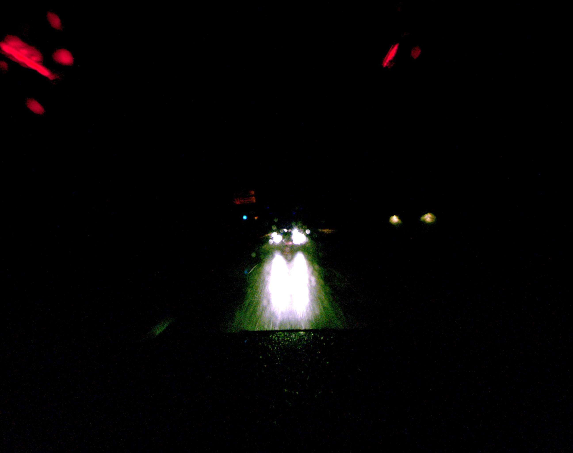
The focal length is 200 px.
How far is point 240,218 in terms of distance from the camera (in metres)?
53.5

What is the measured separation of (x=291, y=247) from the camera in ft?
54.2

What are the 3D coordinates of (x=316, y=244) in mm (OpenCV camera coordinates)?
(2580, 1443, 17898)

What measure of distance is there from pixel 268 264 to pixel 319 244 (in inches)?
370

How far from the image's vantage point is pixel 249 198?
16.8 meters

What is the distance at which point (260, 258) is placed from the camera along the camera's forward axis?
11177mm

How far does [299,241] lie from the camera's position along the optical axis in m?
14.6

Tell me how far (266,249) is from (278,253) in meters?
2.74

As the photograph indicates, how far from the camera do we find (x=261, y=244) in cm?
1907

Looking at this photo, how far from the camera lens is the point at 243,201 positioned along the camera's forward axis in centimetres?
1676

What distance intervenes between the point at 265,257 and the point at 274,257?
53cm

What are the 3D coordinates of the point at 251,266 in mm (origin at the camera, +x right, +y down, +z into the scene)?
(-1606, 1649, 8867)

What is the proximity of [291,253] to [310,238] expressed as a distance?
13.9m

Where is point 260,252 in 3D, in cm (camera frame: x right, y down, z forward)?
(-183, 163, 1352)

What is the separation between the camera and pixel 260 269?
808cm

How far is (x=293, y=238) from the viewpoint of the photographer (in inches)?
541
